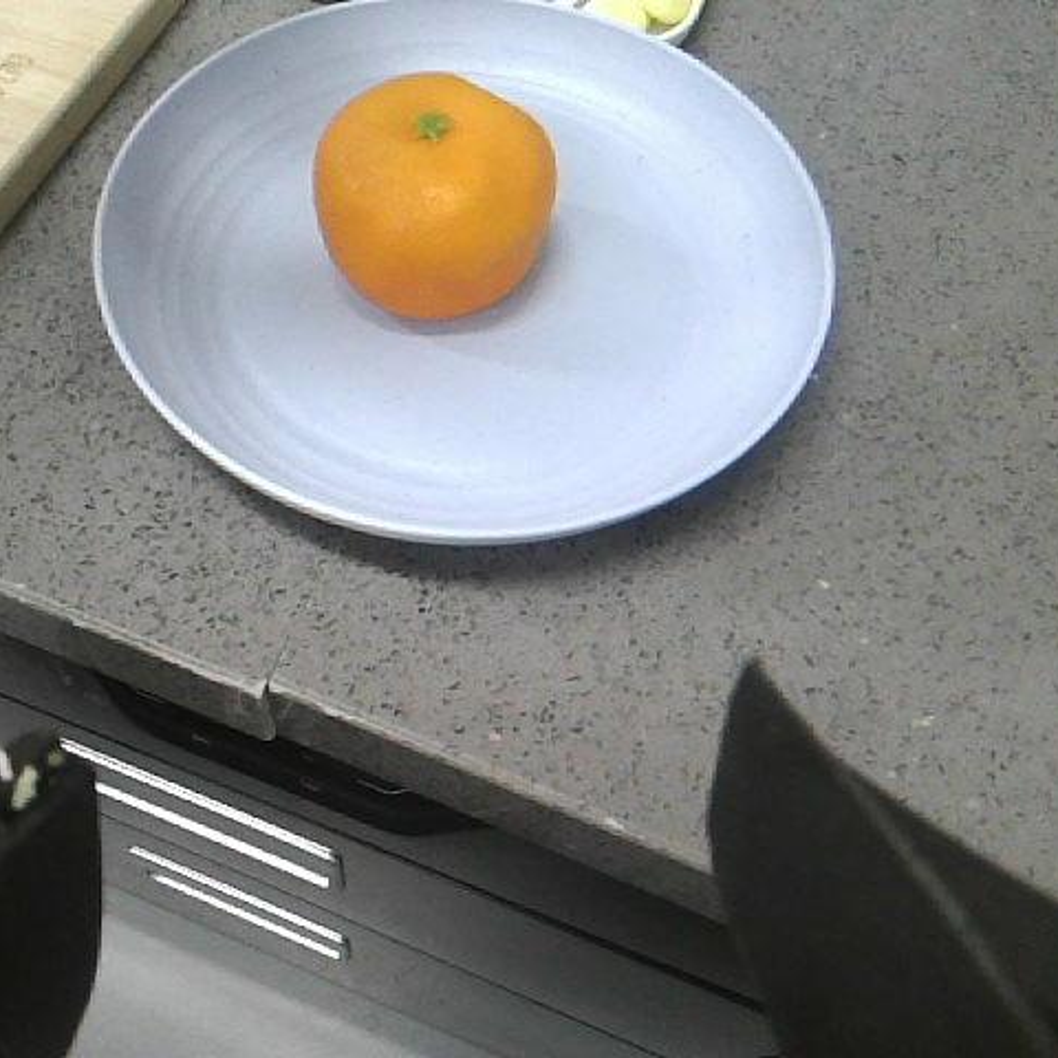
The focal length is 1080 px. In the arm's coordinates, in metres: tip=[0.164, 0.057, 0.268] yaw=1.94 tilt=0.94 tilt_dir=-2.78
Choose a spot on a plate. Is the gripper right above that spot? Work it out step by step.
Plate: at (660, 336)
Where the gripper would land: (400, 1030)
Offset right in the picture ~ 0.088 m
Offset up in the picture ~ 0.199 m
Picture right, in the arm's axes = (cos(yaw), sin(yaw)) = (cos(1.94), sin(1.94)) = (-0.361, 0.933)
Picture up, in the arm's axes = (-sin(yaw), cos(yaw)) = (-0.933, -0.361)
Move = offset right * picture right + offset up * picture up = 0.088 * (-0.361, 0.933) + 0.199 * (-0.933, -0.361) = (-0.217, 0.010) m
New position = tip + move = (0.164, 0.057) + (-0.217, 0.010) = (-0.053, 0.067) m
Length of the move = sqrt((-0.217)**2 + 0.010**2) = 0.217 m
Lined up (within 0.02 m)? 0.217 >= 0.02, so no
